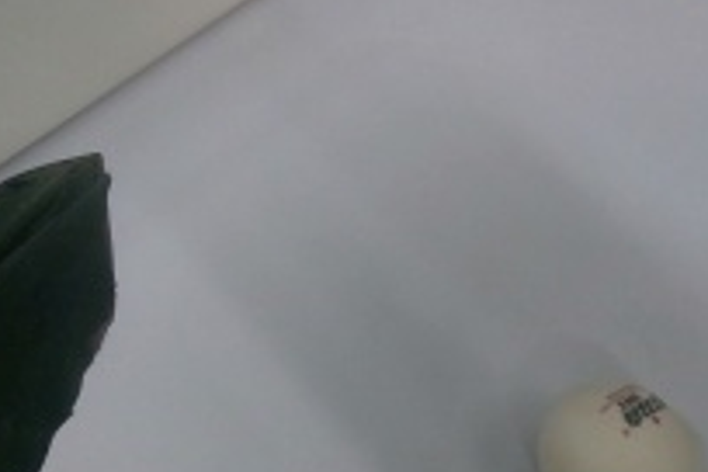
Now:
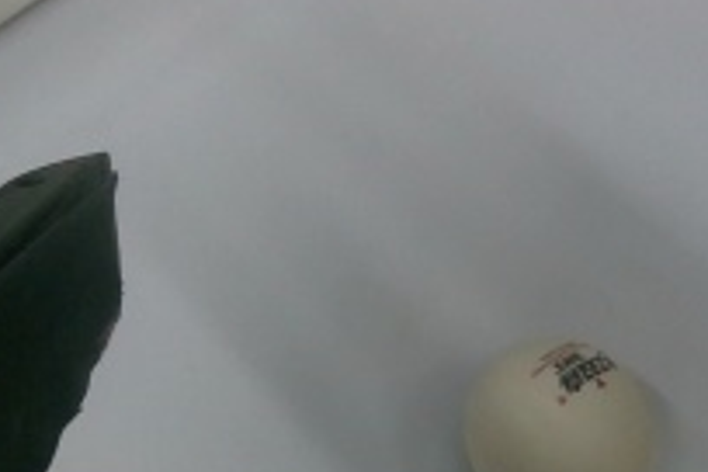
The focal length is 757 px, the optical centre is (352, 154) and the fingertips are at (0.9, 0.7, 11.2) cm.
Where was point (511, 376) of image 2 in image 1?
[581, 411]
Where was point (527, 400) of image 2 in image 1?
[596, 432]
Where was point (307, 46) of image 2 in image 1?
[381, 114]
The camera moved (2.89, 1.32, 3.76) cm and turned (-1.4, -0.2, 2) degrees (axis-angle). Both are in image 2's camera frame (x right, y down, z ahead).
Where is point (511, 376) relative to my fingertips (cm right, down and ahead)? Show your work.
Same point in image 1: (581, 411)
Lens distortion: small
With the camera's turn undone = (581, 411) rotated by (1.4, 0.2, -2) degrees = (591, 383)
Shift in x = 591 - 511 = 80 px
Pixels from centre = 591 - 352 = 239 px
Depth = (focal length × move right - pixels from centre × move ahead) / shift = (757 × 2.89 - 239 × 3.76) / 80 = (2187.73 - 898.64) / 80 = 1289.09 / 80 = 16.1 cm
Right of the camera = (x - centre x) × depth / focal length = (511 - 352) × 16.1 / 757 = 3.4 cm
Down from the camera = (y - centre y) × depth / focal length = (376 - 154) × 16.1 / 757 = 4.7 cm
From the fingertips = (right, down, depth) - fingertips = (3.4, 4.7, 16.1) - (0.9, 0.7, 11.2) = (2.5, 4.0, 4.9) cm
If I closed now, would that point be between the fingertips? no
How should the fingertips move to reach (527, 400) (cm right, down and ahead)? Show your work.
Same point in image 1: (596, 432)
Lens distortion: small
With the camera's turn undone = (596, 432) rotated by (1.4, 0.2, -2) degrees = (606, 403)
Shift in x = 606 - 527 = 79 px
Pixels from centre = 606 - 352 = 254 px
Depth = (focal length × move right - pixels from centre × move ahead) / shift = (757 × 2.89 - 254 × 3.76) / 79 = (2187.73 - 955.04) / 79 = 1232.69 / 79 = 15.6 cm
Right of the camera = (x - centre x) × depth / focal length = (527 - 352) × 15.6 / 757 = 3.6 cm
Down from the camera = (y - centre y) × depth / focal length = (400 - 154) × 15.6 / 757 = 5.1 cm
From the fingertips = (right, down, depth) - fingertips = (3.6, 5.1, 15.6) - (0.9, 0.7, 11.2) = (2.7, 4.4, 4.4) cm
If I closed now, would that point be between the fingertips? no
